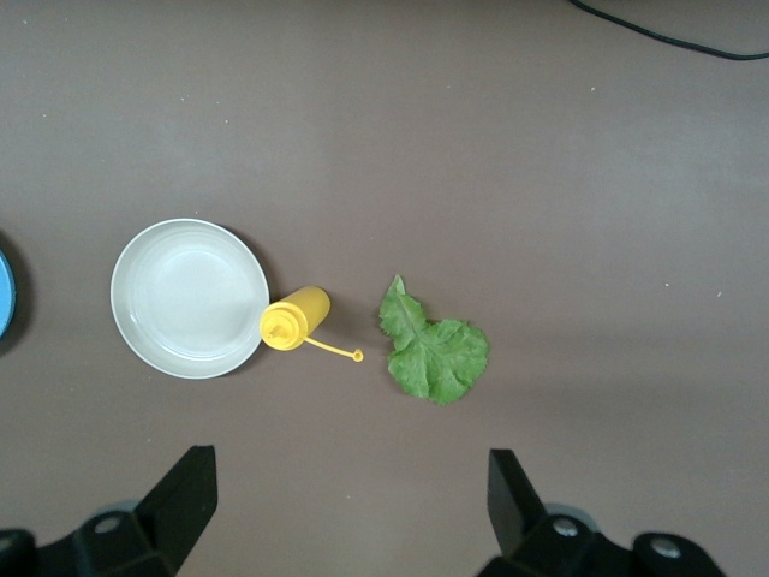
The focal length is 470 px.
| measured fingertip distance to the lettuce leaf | 419mm |
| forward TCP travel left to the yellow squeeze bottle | 276mm |
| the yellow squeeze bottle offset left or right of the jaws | 78mm to the left |
